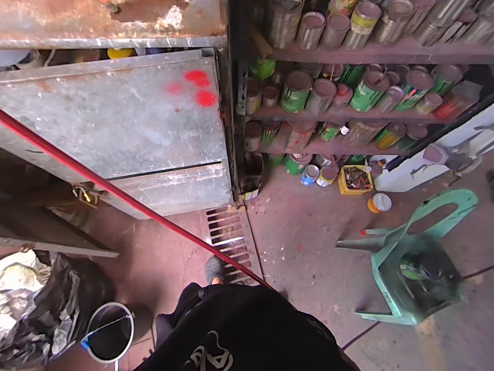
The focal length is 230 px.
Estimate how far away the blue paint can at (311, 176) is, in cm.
158.2
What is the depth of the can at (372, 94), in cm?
95.4
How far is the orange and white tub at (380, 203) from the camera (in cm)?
155.7
